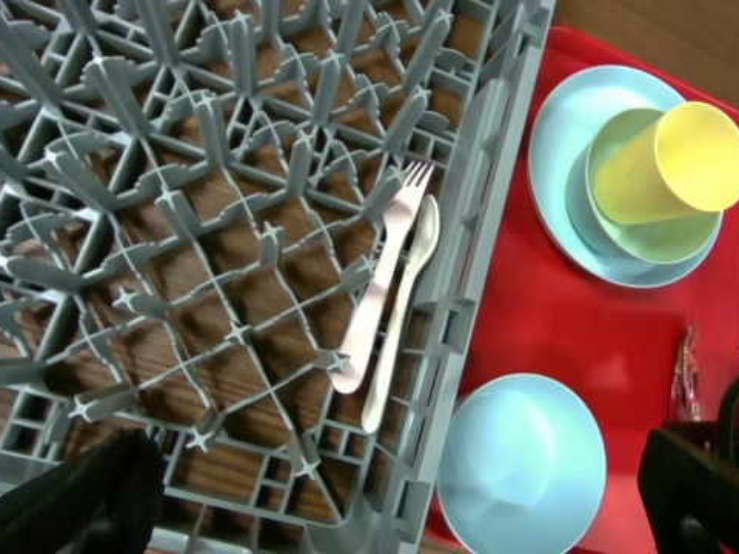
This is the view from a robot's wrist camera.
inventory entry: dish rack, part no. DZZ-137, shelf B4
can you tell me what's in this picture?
a grey dish rack with a pale fork and spoon in it sits next to a red surface holding pastel dishes and a yellow cup, with dark gripper fingers at the bottom corners.
Camera-to-bowl @ 653,236 range? Reply in plain English.
37.3 centimetres, roughly.
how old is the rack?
can't tell its age from a photo.
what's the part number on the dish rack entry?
DZZ-137
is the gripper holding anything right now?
nothing that i can see
